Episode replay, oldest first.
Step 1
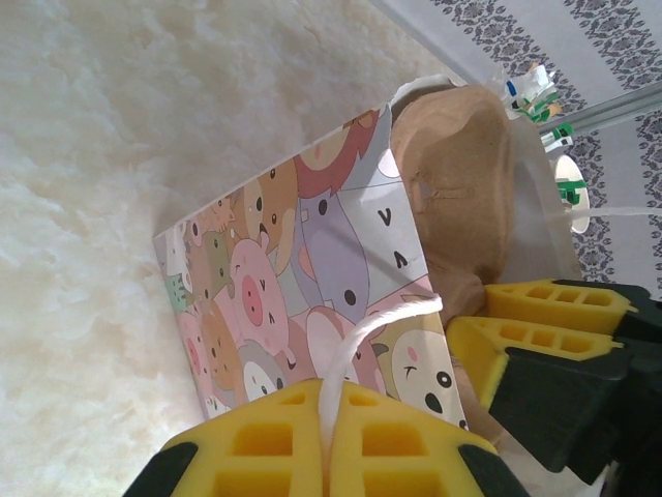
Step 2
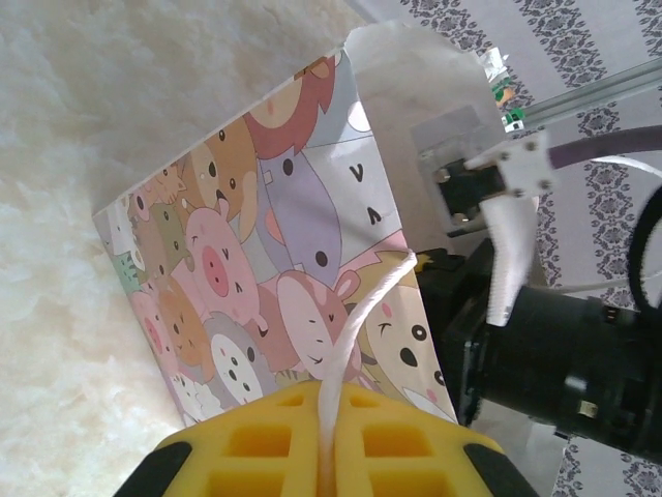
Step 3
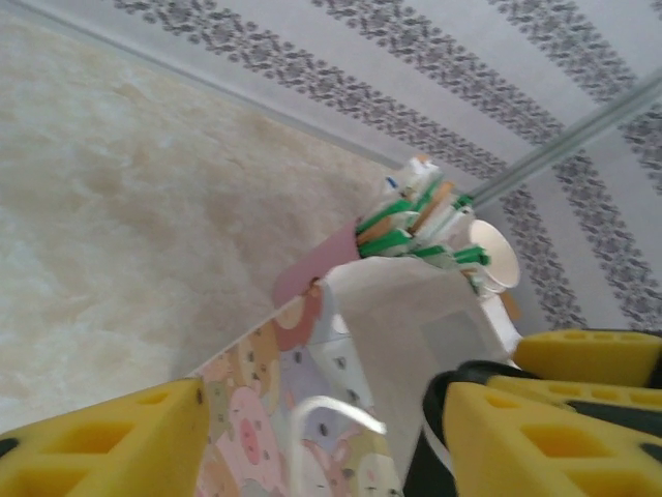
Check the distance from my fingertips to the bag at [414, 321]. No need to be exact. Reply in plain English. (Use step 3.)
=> Looks like 0.20 m.
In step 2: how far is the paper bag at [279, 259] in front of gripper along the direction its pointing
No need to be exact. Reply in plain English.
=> Estimated 0.08 m.
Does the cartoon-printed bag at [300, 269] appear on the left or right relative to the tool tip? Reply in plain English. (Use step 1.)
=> Left, as far as I can tell.
